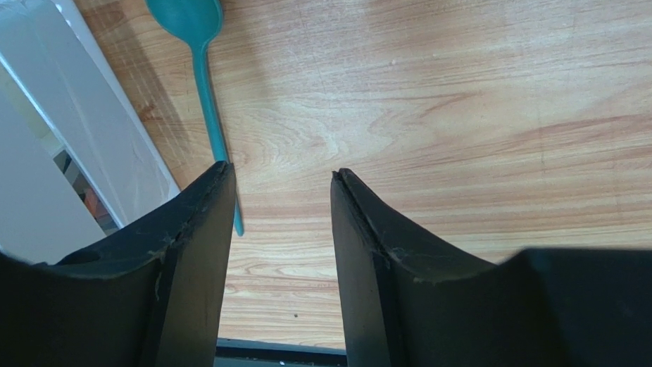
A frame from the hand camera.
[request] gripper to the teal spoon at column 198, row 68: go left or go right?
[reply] Left
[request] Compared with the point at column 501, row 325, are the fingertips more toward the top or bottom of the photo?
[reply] Top
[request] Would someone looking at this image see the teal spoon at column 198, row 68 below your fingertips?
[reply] No
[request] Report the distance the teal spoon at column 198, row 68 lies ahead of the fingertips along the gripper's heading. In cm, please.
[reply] 9.8 centimetres
